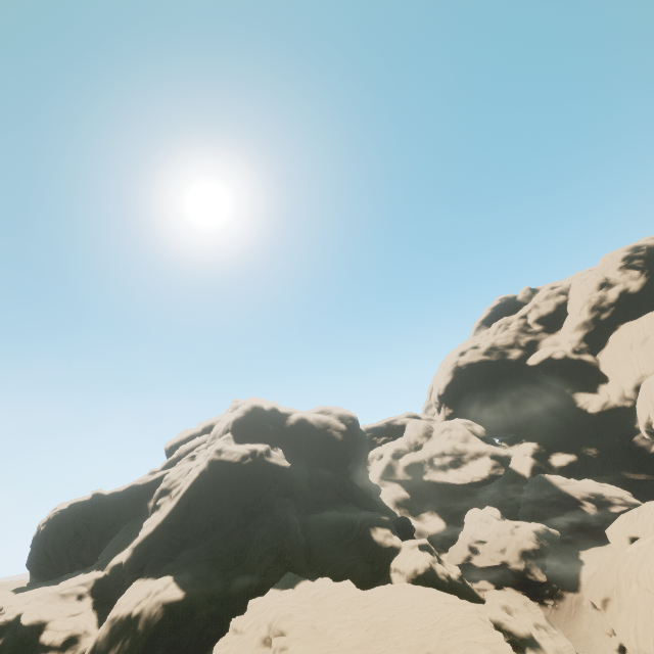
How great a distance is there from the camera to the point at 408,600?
33.9 meters

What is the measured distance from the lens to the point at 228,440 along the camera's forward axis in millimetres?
60594

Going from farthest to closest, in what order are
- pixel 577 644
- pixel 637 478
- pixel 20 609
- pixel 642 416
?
1. pixel 637 478
2. pixel 642 416
3. pixel 577 644
4. pixel 20 609

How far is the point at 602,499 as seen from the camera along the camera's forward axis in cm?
6550

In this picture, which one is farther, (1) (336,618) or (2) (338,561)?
(2) (338,561)

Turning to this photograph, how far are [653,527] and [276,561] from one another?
51.7 metres

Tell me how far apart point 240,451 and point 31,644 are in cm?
2984

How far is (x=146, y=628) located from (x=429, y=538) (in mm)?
60510

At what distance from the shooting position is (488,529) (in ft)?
194

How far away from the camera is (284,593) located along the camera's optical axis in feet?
114

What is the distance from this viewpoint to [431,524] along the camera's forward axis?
76.1m

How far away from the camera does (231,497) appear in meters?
49.9

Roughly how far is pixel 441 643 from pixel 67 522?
6506 cm

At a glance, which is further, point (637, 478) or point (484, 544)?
point (637, 478)

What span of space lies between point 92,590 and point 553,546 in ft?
235

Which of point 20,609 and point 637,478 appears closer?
point 20,609

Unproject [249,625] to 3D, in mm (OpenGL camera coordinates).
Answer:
(-7152, -27708, -30312)

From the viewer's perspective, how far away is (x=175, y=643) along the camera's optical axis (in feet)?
112

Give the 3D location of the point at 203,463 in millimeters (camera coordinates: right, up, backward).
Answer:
(-20723, -22958, -55031)

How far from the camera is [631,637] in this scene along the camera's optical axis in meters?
33.2

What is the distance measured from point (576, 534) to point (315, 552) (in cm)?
5156

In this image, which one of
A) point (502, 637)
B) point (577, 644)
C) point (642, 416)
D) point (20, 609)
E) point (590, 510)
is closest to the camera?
point (502, 637)

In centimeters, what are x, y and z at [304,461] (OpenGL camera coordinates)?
(-467, -2728, -6638)
